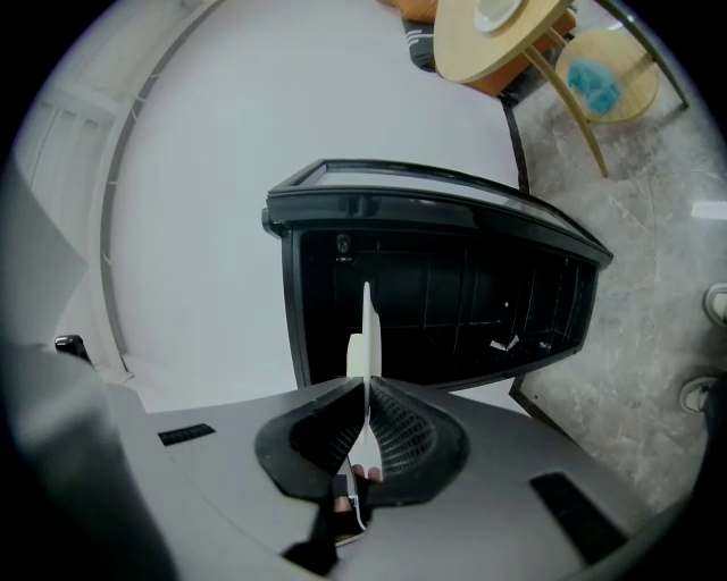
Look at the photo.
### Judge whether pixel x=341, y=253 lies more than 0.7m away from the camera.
No.

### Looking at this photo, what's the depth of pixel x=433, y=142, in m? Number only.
0.616

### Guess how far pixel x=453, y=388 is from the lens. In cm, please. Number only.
37.4

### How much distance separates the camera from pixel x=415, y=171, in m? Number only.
0.524

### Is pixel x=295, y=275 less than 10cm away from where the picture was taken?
No.

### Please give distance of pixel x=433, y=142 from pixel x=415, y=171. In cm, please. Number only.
31.9

